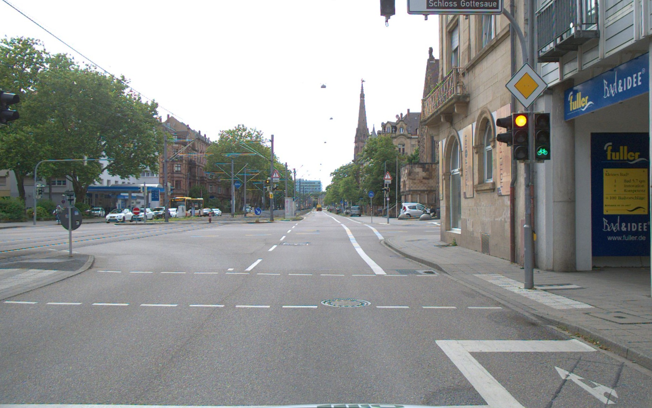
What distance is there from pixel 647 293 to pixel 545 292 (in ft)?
5.12

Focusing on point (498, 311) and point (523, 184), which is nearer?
point (498, 311)

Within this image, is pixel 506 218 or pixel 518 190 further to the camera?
pixel 506 218

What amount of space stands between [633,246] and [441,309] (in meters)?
6.88

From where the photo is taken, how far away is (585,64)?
1063 centimetres

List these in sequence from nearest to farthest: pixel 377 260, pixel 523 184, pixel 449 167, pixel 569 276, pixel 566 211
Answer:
pixel 569 276 < pixel 566 211 < pixel 523 184 < pixel 377 260 < pixel 449 167

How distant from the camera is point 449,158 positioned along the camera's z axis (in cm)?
2104

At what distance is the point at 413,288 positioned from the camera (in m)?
10.00

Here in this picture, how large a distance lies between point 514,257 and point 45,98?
2703 inches

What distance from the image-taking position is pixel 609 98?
10346 millimetres

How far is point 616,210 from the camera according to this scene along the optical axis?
40.6 ft

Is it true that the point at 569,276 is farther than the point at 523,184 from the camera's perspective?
No

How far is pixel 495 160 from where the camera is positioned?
15198 millimetres

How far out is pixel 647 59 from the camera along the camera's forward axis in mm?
9095

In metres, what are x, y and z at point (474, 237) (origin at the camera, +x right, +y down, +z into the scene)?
(4.51, 1.09, 17.30)

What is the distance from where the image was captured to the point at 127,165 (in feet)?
245

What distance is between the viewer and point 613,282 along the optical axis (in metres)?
10.3

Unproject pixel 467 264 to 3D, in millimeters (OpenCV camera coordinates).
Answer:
(3317, 1482, 13385)

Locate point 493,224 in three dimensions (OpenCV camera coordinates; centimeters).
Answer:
(456, 64, 1538)

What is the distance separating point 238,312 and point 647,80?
7.52 metres

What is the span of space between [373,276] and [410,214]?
53.1 metres

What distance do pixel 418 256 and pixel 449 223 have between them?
196 inches

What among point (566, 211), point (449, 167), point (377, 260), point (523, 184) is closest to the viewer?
point (566, 211)
